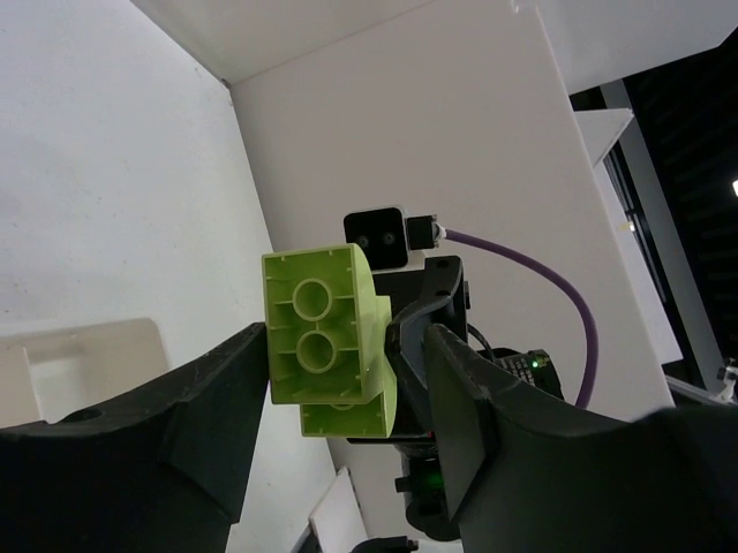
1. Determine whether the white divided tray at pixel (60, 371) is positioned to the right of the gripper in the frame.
No
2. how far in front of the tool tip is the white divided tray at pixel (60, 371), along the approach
6.3 cm
